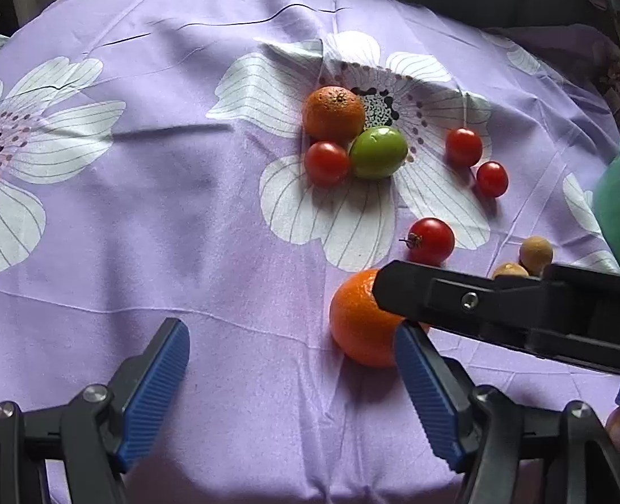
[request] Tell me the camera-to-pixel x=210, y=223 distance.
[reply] Maybe 15.1 centimetres.
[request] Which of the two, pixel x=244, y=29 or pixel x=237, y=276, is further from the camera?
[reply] Pixel x=244, y=29.
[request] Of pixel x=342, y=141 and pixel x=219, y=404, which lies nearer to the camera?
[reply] Pixel x=219, y=404, I think.
